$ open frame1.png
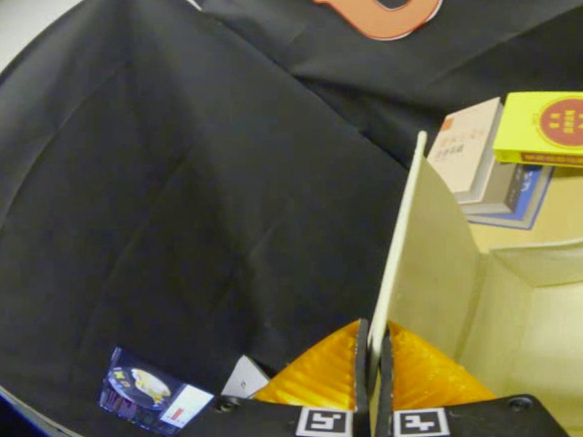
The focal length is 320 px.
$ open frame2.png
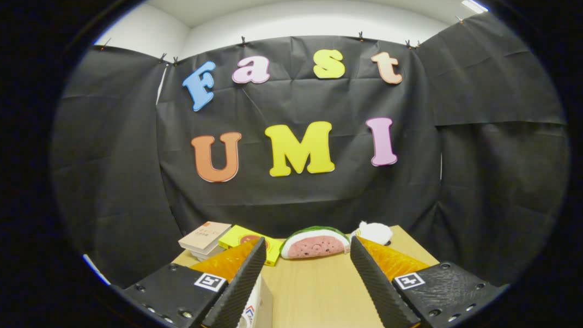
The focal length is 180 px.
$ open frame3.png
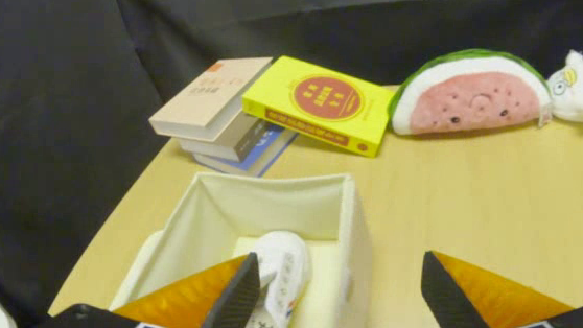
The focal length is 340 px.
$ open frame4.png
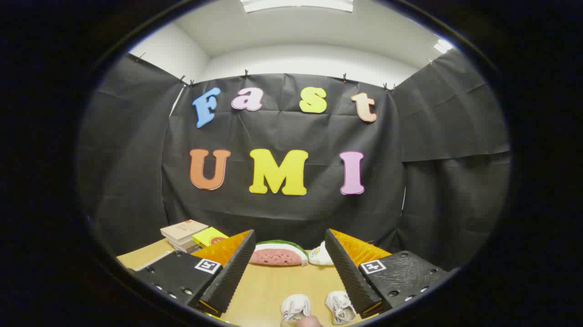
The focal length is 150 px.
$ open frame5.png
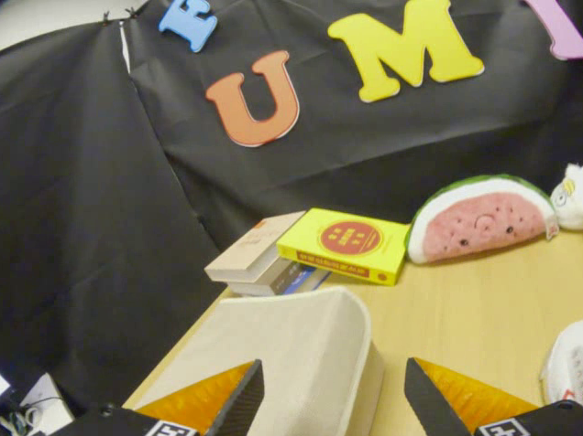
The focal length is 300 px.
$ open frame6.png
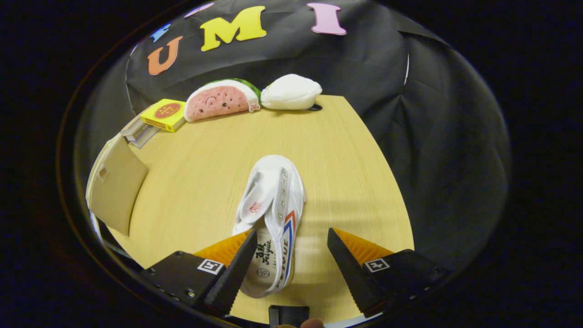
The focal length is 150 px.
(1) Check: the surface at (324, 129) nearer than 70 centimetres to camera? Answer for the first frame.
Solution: no
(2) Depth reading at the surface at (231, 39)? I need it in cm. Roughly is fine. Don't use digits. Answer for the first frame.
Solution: eighty-six centimetres
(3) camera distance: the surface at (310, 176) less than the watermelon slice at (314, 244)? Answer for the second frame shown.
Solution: no
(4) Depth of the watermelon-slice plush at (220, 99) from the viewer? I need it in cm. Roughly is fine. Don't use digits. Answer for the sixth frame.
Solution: thirty-nine centimetres
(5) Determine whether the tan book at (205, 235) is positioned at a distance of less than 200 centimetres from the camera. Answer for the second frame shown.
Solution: yes
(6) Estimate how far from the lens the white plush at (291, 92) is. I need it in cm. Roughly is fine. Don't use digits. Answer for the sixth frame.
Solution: thirty-seven centimetres
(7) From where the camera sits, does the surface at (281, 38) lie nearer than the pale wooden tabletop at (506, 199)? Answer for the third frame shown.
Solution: no
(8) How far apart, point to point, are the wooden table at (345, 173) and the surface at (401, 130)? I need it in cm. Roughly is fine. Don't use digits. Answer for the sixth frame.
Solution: sixty-one centimetres
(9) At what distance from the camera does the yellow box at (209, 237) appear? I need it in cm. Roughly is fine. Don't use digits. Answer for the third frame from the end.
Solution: fifty-eight centimetres
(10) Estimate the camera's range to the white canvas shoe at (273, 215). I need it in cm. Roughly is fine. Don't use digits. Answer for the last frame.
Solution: fourteen centimetres
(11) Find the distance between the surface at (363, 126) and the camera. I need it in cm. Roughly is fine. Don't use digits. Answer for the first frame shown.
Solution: one hundred centimetres
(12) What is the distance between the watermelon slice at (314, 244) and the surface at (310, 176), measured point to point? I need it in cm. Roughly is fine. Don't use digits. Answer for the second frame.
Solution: forty-two centimetres
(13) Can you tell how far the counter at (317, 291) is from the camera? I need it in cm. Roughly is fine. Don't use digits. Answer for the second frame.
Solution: forty-four centimetres
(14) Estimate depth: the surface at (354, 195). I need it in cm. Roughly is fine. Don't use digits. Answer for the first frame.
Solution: one hundred one centimetres
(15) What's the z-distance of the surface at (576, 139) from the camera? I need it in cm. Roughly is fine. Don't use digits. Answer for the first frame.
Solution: thirty-six centimetres
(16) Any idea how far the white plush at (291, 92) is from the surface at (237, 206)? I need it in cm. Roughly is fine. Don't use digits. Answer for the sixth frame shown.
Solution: thirty-six centimetres
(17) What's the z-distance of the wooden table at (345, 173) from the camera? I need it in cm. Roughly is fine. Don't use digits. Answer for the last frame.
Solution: twenty-six centimetres
